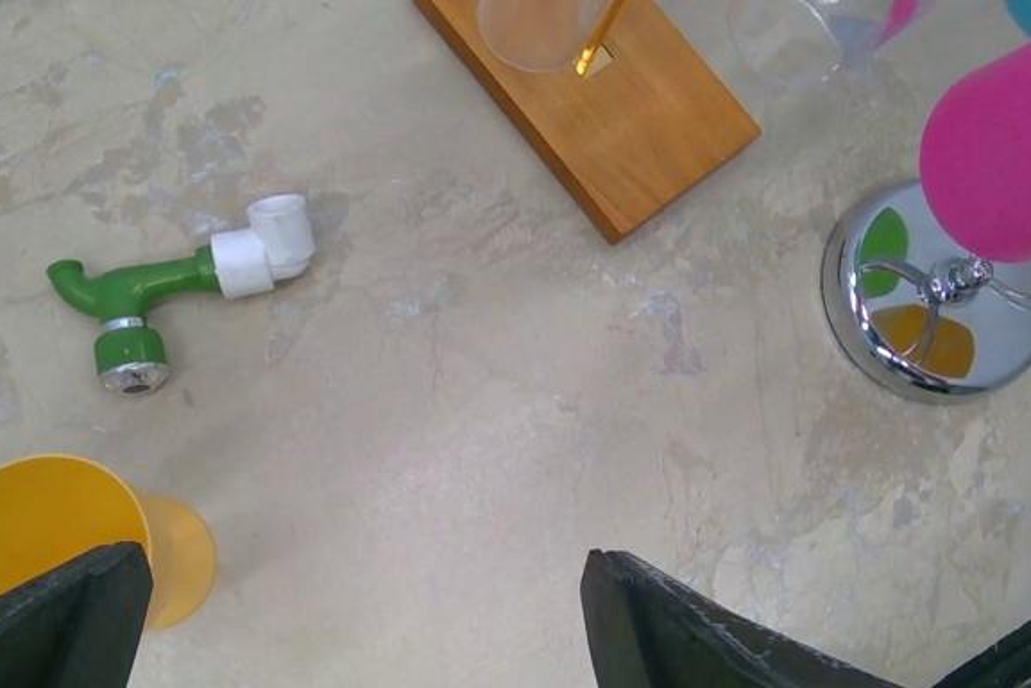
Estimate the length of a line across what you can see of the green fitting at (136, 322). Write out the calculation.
Actual span ≈ 7.1 cm
Opposite edges: (132, 268), (143, 391)
Apparent span = √((143 - 132)² + (391 - 268)²) = 123 px
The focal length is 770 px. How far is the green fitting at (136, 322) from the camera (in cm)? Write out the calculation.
Distance = focal length × actual span / apparent span = 770 × 7.1 / 123 = 44.4 cm
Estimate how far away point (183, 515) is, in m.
0.439
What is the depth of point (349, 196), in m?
0.479
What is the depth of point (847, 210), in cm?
50.1
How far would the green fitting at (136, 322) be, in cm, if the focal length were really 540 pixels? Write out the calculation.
Distance = focal length × actual span / apparent span = 540 × 7.1 / 123 = 31.2 cm
